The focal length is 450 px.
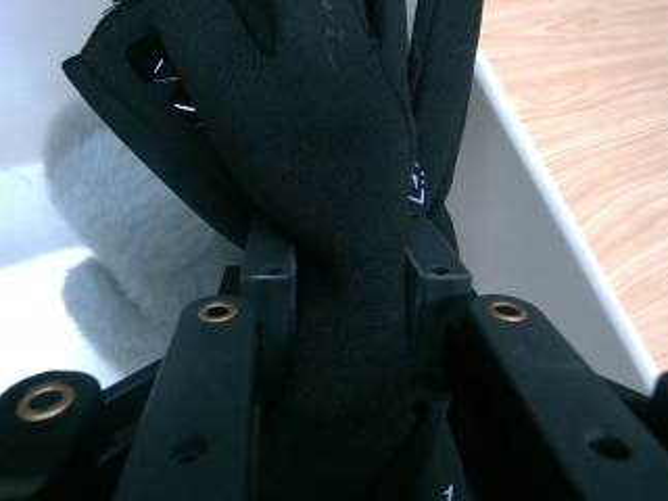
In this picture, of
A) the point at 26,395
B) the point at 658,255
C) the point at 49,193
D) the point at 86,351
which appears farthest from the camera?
the point at 658,255

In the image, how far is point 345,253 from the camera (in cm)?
9.0

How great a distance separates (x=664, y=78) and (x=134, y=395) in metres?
0.532

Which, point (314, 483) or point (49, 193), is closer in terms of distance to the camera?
point (314, 483)

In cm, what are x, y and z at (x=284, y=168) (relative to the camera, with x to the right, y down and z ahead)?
(-1.0, -1.7, 9.1)

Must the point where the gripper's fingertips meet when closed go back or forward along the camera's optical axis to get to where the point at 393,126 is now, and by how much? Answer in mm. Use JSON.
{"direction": "back", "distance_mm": 19}

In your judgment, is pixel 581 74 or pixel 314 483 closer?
pixel 314 483

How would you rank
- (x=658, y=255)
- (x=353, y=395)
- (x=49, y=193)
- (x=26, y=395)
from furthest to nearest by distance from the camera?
(x=658, y=255) → (x=49, y=193) → (x=353, y=395) → (x=26, y=395)

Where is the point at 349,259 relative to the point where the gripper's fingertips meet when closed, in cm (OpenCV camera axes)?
(0.0, 0.0, -2.2)

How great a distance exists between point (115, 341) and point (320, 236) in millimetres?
182

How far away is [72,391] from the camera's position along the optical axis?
0.193 feet

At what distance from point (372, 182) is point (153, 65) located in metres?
0.058

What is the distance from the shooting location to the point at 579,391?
60 mm

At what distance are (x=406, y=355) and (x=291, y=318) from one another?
24mm

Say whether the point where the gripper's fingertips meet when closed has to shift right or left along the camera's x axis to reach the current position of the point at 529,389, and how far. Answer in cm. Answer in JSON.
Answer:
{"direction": "right", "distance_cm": 2.2}

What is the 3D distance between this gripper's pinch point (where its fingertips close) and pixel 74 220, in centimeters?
18.8

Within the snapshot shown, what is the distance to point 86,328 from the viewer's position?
22.4 cm

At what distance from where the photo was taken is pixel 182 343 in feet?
0.221

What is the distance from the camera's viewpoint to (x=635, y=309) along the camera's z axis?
32.9 cm

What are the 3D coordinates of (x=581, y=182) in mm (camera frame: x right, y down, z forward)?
(189, -52, 358)

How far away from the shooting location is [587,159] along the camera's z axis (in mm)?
369

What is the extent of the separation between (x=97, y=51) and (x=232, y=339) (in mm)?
76

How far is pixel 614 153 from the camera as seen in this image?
0.381 metres

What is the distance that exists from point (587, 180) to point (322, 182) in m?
0.337

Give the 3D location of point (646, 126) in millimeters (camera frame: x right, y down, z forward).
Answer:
(268, -107, 405)

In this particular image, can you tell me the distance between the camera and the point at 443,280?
0.274 feet

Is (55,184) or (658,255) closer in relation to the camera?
(55,184)
